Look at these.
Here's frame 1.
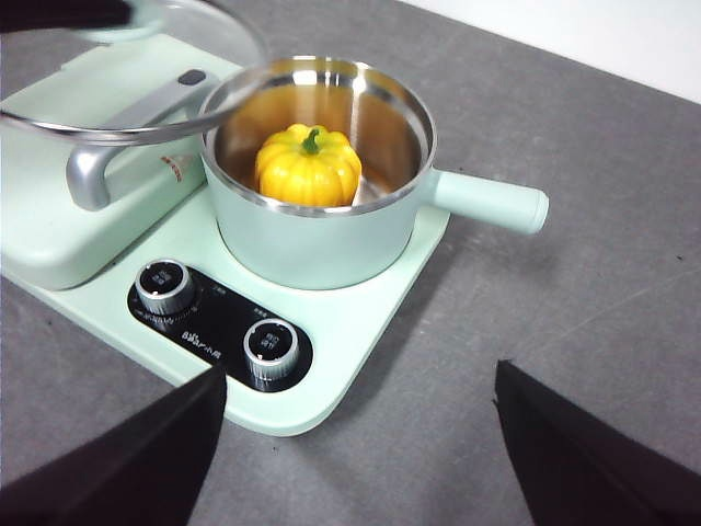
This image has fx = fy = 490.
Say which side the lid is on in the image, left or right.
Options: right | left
left
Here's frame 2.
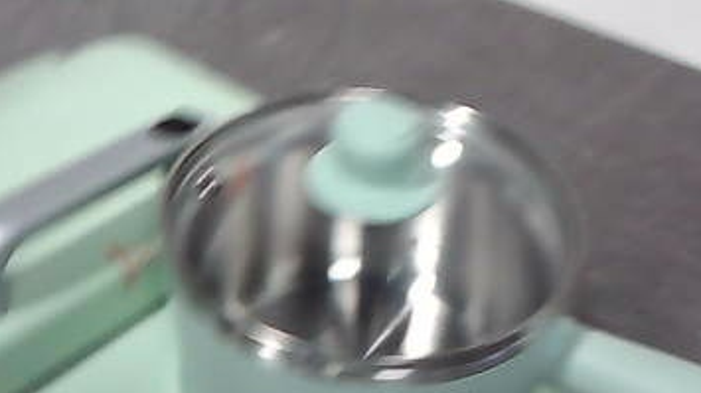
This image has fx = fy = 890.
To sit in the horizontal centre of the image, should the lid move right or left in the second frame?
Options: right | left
left
